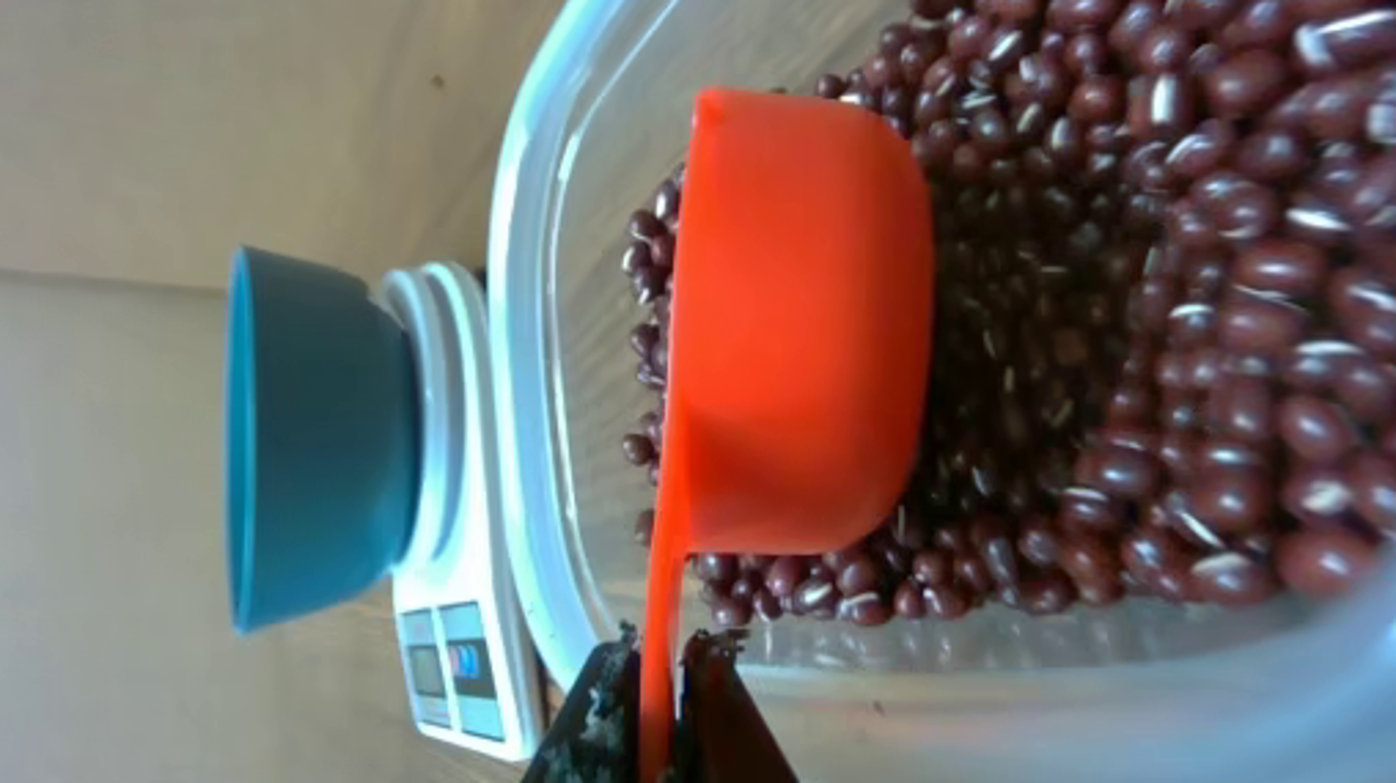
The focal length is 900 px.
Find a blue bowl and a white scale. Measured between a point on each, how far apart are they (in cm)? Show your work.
Blue bowl: at (320, 366), depth ~ 33.3 cm
White scale: at (474, 685), depth ~ 36.5 cm
Difference in the image plane ~ 14.0 cm
Depth difference = 36.5 - 33.3 = 3.2 cm
Total distance = sqrt(difference in the image plane**2 + depth difference**2) = sqrt(14.0**2 + 3.2**2) = 14.4 cm
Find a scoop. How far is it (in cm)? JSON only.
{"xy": [803, 273], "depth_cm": 9.7}
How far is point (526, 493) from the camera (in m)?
0.17
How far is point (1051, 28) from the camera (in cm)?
11.9
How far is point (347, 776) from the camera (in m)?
0.69
